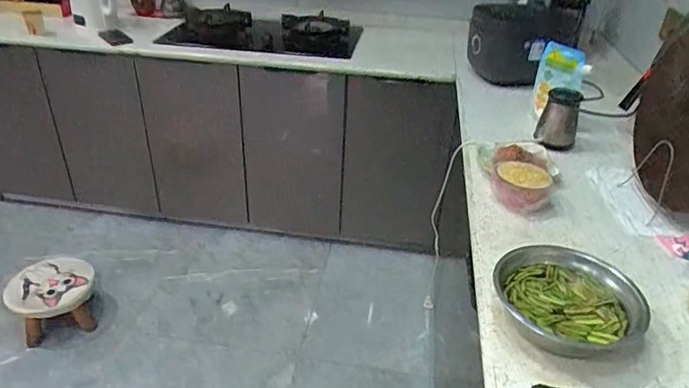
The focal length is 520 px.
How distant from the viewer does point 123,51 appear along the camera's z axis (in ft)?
4.839

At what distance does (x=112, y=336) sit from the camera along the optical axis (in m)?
1.668

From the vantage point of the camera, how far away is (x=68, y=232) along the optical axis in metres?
2.001

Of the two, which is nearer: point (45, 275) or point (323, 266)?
point (45, 275)

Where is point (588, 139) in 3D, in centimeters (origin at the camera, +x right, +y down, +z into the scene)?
(68.6, -15.4, 146.1)

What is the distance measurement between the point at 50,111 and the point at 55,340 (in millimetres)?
846

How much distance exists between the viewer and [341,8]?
79.96 inches

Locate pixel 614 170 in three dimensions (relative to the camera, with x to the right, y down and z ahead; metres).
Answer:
(0.656, -0.056, 1.262)

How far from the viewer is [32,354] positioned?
159.9 cm

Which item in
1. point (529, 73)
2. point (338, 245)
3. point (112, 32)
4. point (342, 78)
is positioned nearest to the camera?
point (112, 32)

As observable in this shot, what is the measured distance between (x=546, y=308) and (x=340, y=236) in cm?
157.1

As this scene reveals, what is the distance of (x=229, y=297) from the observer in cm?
192.9

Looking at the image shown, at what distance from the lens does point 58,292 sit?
1.584m

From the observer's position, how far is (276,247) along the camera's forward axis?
215.7 cm

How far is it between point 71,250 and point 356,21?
4.810ft

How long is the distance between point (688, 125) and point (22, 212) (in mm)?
2197

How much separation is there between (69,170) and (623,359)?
1.970 meters

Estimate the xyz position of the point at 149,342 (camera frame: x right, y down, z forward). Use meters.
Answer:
(-0.629, 0.480, 1.670)

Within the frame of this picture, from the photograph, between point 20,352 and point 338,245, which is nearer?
point 20,352

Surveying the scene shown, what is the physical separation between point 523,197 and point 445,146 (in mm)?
1132

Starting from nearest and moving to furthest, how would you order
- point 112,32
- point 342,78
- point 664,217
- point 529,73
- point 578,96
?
point 664,217 < point 578,96 < point 112,32 < point 529,73 < point 342,78

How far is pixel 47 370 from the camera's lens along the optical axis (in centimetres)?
153.0

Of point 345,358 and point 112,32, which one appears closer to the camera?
point 112,32
